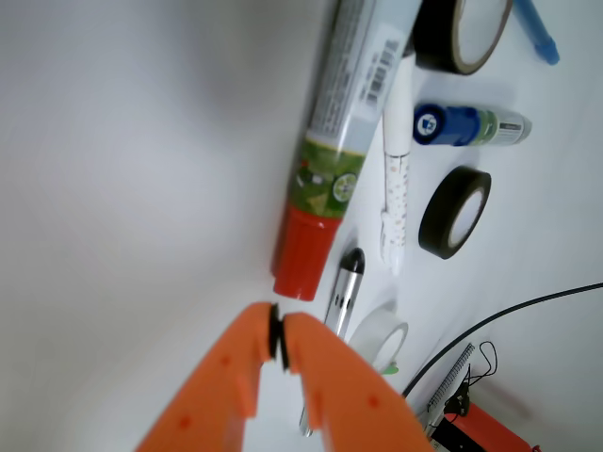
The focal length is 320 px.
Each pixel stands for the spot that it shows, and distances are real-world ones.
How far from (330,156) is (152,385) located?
93mm

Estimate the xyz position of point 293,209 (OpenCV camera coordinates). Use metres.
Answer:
(-0.006, -0.007, 0.104)

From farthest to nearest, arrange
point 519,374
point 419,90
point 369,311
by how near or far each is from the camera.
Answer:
point 519,374
point 369,311
point 419,90

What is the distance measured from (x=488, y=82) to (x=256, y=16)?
0.528 feet

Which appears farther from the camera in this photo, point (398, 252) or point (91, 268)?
point (398, 252)

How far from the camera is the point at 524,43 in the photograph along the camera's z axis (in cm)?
19.8

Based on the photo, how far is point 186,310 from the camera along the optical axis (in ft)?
0.333

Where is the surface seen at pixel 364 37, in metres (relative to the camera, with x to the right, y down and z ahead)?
(0.013, -0.050, 0.083)

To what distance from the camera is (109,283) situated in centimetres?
8.1

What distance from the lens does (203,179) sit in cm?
8.6

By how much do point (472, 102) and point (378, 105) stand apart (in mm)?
122

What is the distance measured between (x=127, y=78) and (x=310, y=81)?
50mm

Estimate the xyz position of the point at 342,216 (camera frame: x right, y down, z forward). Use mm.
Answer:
(10, -5, 106)

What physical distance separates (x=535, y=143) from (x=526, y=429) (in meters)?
0.946

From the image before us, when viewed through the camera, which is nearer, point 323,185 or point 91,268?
point 91,268

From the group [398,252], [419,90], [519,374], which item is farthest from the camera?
[519,374]

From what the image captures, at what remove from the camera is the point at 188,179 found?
8.3cm

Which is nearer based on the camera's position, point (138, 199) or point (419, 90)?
point (138, 199)

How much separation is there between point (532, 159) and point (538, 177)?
0.080 meters

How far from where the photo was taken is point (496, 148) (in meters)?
0.246

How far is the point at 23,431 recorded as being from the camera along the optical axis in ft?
0.264

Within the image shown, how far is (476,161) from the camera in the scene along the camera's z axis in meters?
0.228

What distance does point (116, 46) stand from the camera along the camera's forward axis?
0.061 m
